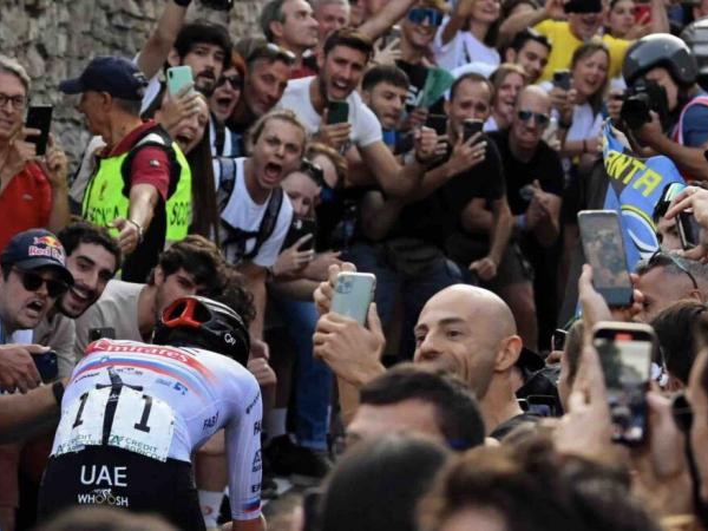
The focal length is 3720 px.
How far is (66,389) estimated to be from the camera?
1186 cm

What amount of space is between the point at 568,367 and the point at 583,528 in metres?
5.60

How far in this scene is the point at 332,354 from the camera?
10.3 meters

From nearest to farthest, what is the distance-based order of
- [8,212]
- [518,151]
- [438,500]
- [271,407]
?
[438,500]
[8,212]
[271,407]
[518,151]

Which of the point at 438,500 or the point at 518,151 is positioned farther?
the point at 518,151

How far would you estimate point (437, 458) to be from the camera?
6.49 m

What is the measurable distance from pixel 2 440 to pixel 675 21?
16.7 m

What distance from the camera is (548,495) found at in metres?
5.48

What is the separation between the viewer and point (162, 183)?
17.0 meters

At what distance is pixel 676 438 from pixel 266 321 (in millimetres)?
13070

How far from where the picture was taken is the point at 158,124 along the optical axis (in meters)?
17.6

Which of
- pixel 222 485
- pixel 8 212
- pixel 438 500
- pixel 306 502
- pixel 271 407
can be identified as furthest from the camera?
pixel 271 407

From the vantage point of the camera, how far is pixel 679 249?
14634 millimetres

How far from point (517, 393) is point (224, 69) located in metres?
6.38

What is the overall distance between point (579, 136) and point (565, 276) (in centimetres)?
94

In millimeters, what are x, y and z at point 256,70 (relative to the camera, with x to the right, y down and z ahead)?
(-539, -1080, 20581)

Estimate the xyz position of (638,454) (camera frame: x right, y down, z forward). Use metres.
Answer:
(0.53, 0.35, 6.89)

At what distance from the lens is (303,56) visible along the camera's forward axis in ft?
75.0

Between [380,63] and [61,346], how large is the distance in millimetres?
7977

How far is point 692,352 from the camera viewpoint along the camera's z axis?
410 inches

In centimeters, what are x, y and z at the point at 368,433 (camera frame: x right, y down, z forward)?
(3, 35, 775)

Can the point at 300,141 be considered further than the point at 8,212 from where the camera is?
Yes

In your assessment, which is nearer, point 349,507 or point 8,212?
point 349,507
